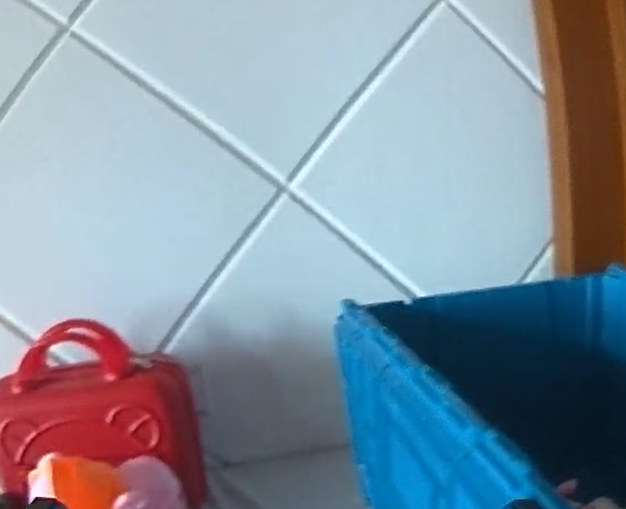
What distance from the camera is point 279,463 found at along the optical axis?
2.956 ft

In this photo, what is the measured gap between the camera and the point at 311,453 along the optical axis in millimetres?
925

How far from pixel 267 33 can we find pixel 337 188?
0.267 meters

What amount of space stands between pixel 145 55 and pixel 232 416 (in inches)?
23.23

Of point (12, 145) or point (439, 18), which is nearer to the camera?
point (12, 145)

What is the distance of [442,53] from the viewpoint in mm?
899

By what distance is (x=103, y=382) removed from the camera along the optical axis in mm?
694

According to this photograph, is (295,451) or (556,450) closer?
(556,450)

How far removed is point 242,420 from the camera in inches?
35.94

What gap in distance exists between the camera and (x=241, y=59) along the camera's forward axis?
841 mm

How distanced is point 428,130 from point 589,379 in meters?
0.457

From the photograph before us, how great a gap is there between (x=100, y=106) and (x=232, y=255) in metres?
0.308

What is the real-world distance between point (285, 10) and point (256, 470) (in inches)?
28.79

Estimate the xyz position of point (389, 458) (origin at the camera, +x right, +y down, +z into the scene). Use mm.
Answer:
(69, 178, 481)

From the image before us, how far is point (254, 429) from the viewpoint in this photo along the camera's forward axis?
0.919m

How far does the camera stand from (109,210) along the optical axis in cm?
83.3

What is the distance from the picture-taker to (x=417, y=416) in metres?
0.406

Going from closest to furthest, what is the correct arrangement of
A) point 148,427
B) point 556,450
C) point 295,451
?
1. point 148,427
2. point 556,450
3. point 295,451

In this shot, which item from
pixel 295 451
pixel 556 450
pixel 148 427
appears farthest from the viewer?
pixel 295 451

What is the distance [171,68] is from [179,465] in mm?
571

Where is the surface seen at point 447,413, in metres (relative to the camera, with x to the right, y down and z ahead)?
(0.092, 0.105, 0.373)

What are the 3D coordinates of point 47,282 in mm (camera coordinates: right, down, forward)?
(-409, 33, 826)
